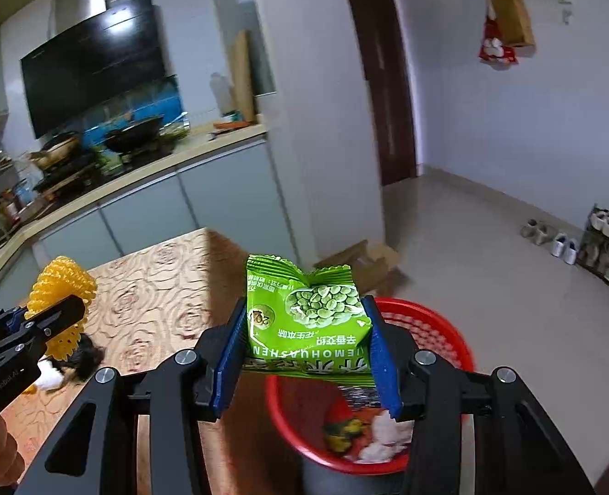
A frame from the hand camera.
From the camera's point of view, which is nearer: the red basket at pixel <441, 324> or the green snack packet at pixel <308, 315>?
green snack packet
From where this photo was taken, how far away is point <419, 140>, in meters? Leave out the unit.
2.093
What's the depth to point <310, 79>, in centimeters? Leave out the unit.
77.0
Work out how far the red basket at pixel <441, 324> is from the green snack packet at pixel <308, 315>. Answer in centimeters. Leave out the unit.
23.3
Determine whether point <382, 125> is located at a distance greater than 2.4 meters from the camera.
No.
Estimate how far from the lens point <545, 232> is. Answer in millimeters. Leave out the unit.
1169
